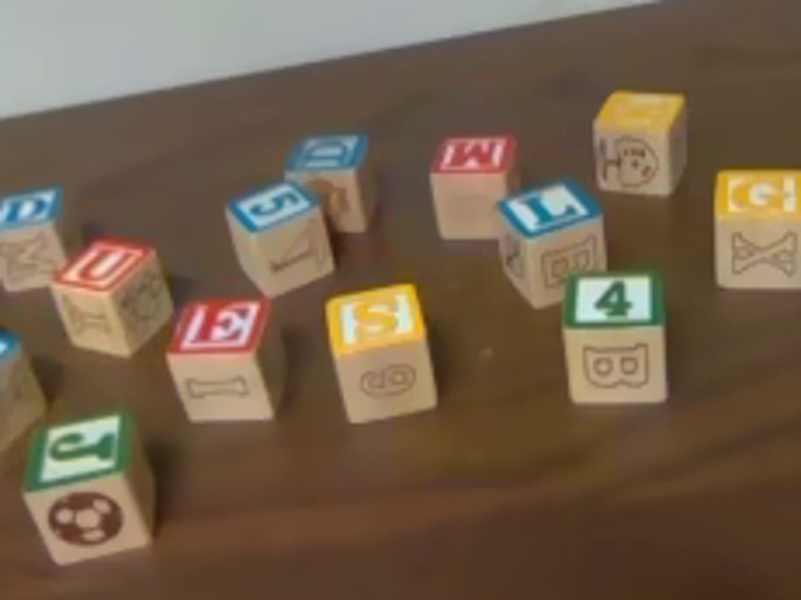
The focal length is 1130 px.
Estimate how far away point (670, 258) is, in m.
0.41
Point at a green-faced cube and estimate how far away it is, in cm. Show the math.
Position in the image: (91, 487)
Opposite edges: (74, 423), (103, 555)
Size in pixels = √((103 − 74)² + (555 − 423)²) = 135 px
Actual size ≈ 4.0 cm
Distance from the camera = focal length × actual size / size in pixels = 1130 × 4.0 / 135 = 33.5 cm
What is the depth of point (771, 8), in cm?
58.2
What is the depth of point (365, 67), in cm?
60.9
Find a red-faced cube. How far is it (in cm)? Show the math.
Position in the image: (230, 358)
Opposite edges: (222, 305), (229, 422)
Size in pixels = √((229 − 222)² + (422 − 305)²) = 117 px
Actual size ≈ 3.9 cm
Distance from the camera = focal length × actual size / size in pixels = 1130 × 3.9 / 117 = 37.7 cm
